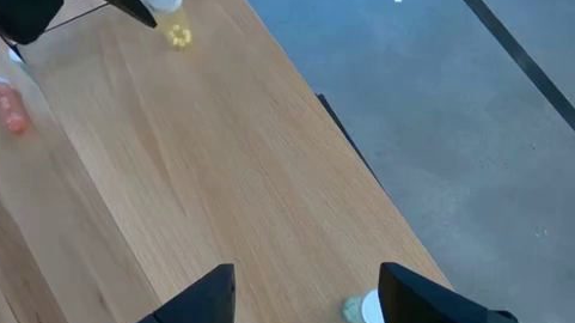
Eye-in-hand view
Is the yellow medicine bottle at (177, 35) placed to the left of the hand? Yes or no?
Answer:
Yes.
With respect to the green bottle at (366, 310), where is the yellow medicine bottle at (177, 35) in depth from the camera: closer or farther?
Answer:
Farther.
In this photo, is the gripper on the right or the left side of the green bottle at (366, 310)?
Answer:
Left.
